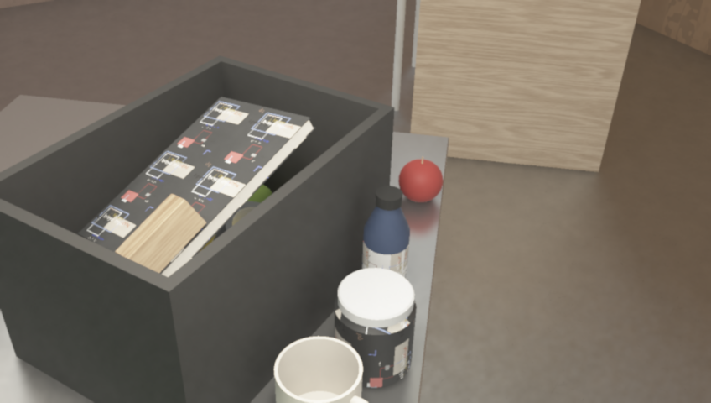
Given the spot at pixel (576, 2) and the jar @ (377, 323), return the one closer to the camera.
The jar @ (377, 323).
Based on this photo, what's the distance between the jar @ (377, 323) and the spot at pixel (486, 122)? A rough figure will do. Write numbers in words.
One hundred sixty-five centimetres.
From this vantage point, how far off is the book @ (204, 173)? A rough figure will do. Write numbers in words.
Eighty-one centimetres.
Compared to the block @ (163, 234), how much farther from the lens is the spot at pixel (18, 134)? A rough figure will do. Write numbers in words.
Fifty-two centimetres.
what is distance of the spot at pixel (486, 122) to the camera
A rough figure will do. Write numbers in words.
Two hundred thirty-two centimetres.
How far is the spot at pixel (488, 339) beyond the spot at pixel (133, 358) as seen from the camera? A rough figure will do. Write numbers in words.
One hundred six centimetres.
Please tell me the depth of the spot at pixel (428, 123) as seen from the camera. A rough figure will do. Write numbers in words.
Two hundred thirty-six centimetres.
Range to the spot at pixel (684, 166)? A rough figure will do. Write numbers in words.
Two hundred forty-one centimetres.
